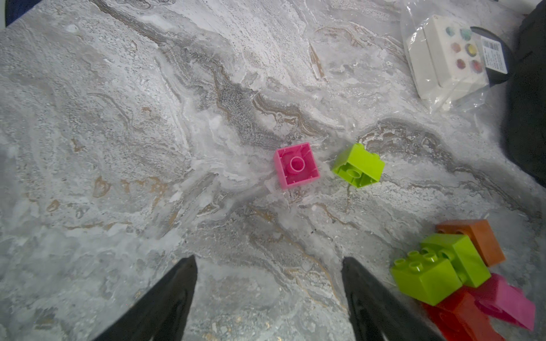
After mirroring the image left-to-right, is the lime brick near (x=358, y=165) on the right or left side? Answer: left
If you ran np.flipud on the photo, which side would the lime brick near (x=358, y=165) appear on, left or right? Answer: right
